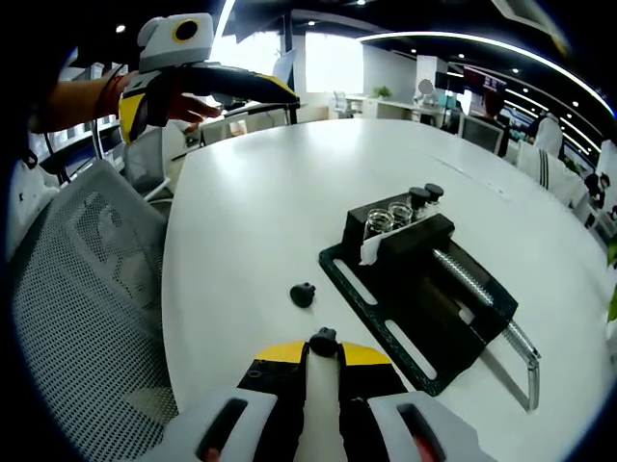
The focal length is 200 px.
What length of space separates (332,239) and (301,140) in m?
0.42

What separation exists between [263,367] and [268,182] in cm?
28.6

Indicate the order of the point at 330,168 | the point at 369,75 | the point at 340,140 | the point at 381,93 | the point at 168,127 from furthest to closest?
the point at 369,75
the point at 381,93
the point at 168,127
the point at 340,140
the point at 330,168

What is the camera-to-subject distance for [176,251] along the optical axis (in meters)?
0.20

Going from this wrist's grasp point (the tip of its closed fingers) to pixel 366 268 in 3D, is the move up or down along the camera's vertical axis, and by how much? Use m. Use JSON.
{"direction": "up", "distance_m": 0.043}

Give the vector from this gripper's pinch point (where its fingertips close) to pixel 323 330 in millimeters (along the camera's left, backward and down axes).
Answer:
(0, -3, -4)

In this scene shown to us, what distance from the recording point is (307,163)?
367 millimetres

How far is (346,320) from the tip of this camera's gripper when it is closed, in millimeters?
25

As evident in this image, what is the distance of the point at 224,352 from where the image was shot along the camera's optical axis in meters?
0.12

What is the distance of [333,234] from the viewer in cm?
21.3

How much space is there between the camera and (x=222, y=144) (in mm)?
552

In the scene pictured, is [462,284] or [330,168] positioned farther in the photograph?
[330,168]

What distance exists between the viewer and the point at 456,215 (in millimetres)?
242

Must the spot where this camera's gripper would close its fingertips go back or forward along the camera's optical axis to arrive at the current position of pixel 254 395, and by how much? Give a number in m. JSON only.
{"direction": "back", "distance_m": 0.075}

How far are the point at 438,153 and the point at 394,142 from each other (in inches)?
5.22

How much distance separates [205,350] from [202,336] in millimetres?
13

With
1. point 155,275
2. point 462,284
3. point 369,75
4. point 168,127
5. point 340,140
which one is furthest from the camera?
point 369,75

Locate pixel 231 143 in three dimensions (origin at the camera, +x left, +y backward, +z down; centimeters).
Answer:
(26.8, -54.3, -31.6)

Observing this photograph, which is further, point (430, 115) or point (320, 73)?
point (320, 73)

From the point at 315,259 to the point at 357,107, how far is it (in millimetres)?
4810

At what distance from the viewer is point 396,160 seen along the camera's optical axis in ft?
1.28

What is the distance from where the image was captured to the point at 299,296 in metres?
0.15

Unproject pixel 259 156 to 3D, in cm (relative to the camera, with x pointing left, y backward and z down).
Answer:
(13.0, -41.6, -19.9)

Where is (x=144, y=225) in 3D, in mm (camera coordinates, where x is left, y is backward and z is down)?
(248, -213, -28)

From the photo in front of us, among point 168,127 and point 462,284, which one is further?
point 168,127

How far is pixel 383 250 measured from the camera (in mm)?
138

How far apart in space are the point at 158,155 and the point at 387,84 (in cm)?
575.6
